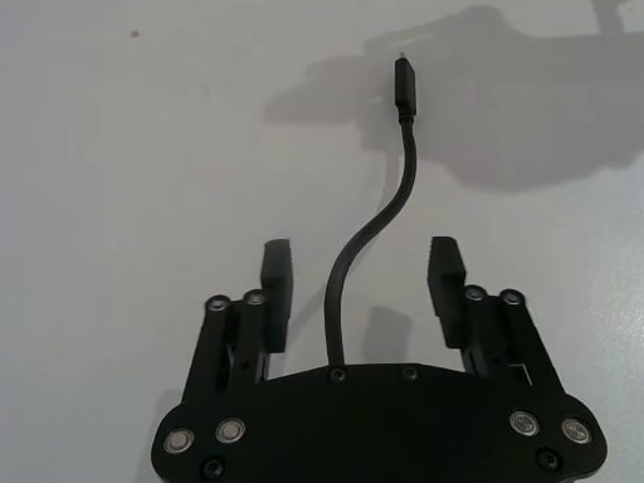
Give me the depth of pixel (464, 301). (in centimeters)

15.2 cm

what depth is pixel (82, 359) at
(in centimeters)

23.4 cm

If I'm looking through this camera, how far away is pixel (584, 126), in centimeters?

24.5 cm

How far away does pixel (391, 184) sit from the point where this was shot, in centimeters?

24.8 cm

